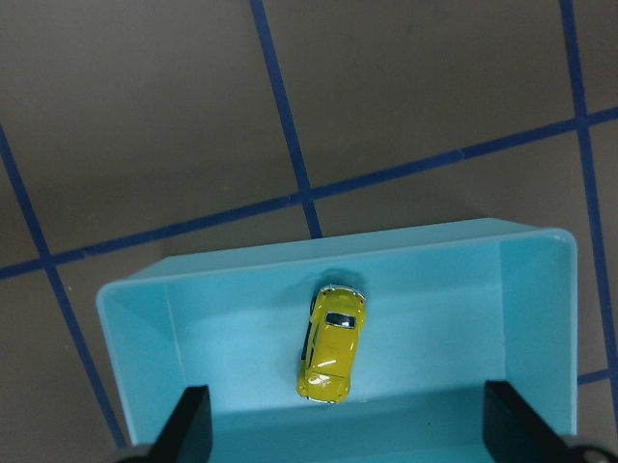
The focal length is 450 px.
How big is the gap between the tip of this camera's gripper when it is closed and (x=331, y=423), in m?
0.27

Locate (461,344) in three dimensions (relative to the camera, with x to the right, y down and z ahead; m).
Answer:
(0.130, 0.103, 0.396)

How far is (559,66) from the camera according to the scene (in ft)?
1.16

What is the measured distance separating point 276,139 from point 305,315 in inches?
6.02

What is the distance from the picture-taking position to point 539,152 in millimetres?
367

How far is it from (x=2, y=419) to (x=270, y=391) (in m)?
0.26

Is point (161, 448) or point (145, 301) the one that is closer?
point (161, 448)

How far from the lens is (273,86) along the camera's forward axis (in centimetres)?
35.7

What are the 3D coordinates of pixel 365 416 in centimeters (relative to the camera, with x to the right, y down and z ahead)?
(4.6, 17.1, 40.5)

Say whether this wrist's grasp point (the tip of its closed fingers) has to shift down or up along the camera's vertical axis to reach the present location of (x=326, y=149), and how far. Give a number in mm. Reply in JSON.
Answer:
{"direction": "up", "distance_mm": 125}

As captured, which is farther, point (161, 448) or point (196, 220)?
point (196, 220)

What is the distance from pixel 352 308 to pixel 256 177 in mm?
134

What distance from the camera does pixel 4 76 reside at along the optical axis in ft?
1.17

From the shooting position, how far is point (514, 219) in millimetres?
378

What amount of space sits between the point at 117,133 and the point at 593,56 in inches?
15.29

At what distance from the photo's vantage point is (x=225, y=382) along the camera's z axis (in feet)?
1.32

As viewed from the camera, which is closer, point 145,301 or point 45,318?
point 145,301

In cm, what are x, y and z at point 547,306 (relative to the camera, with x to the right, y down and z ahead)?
(16.8, 5.6, 32.2)

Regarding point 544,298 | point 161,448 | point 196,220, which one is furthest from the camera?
point 196,220

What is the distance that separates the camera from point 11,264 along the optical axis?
38.7cm

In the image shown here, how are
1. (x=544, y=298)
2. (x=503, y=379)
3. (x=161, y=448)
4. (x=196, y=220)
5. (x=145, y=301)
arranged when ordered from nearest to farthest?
(x=161, y=448) → (x=544, y=298) → (x=145, y=301) → (x=196, y=220) → (x=503, y=379)

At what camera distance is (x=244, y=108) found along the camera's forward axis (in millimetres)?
360

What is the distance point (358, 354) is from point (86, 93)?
1.041 feet

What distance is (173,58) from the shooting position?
35.4 centimetres

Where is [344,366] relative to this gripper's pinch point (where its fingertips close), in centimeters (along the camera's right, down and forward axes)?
(1.4, 5.4, 21.1)

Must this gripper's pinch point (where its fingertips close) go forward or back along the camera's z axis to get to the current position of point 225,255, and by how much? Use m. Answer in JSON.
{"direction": "forward", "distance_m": 0.198}

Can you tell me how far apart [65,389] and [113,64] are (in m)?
0.30
